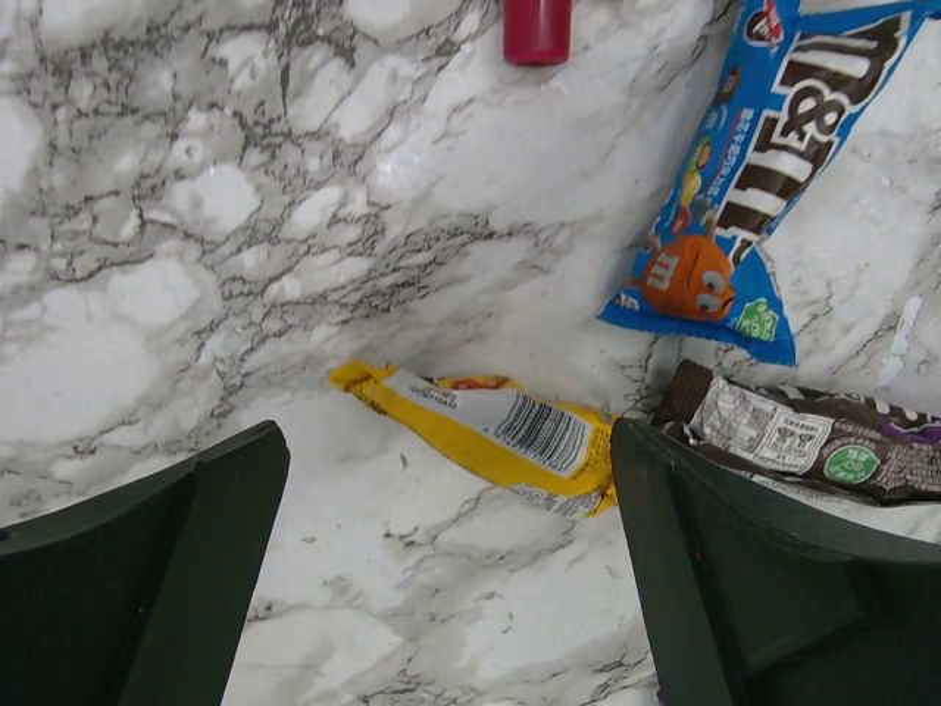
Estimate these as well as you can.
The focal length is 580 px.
Please estimate how far the blue-white snack at pixel column 802, row 74 lies ahead of the gripper tips along its pointing axis. Roughly is fine.
about 75 mm
How far is the small red cylinder at pixel column 537, row 25 from me, looking through this camera? Roughly is fine.
about 166 mm
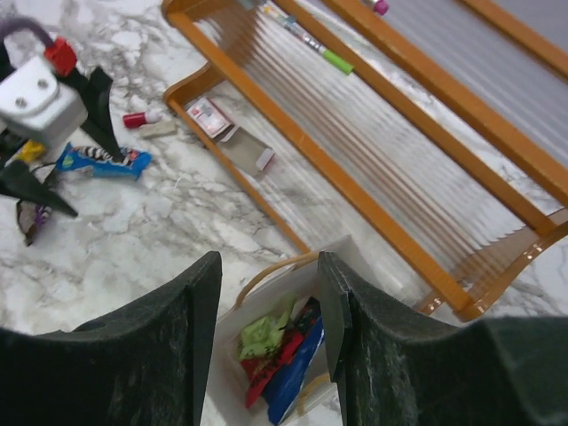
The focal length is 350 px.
Please estimate how far the blue packet at pixel column 91, row 160 lies ahead of the gripper tips along its pointing axis. Roughly is fine.
about 295 mm
How far is the green snack packet at pixel column 261, row 336 from me, looking through this camera? Roughly is fine.
about 382 mm
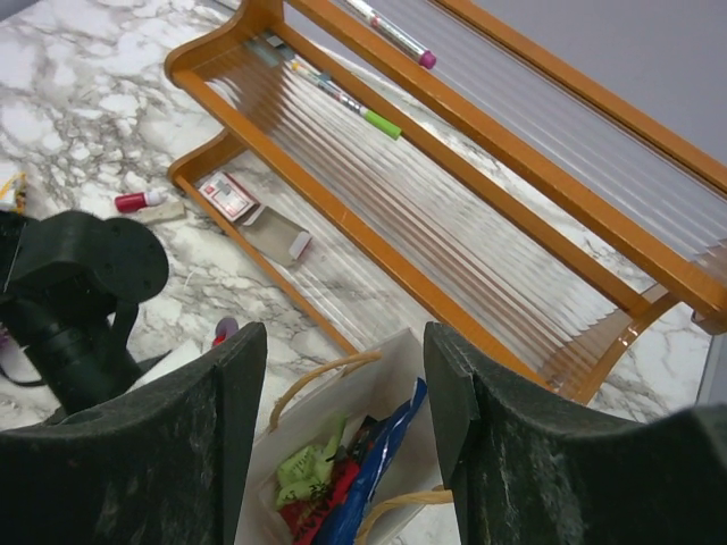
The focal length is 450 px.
How far is the blue packet at pixel column 339, row 525 from me, looking through this camera? Roughly is fine.
about 269 mm
